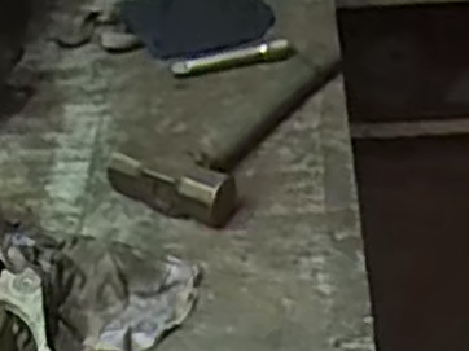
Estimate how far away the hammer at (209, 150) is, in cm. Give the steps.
Edge pixels: (296, 51), (176, 218)
Real span parallel to the image plane ≈ 18.6 cm
Span in pixels = √((296 - 176)² + (218 - 51)²) = 206 px
Focal length ≈ 980 px
Depth = focal length · real span / span in pixels = 980 · 18.6 / 206 = 88.5 cm
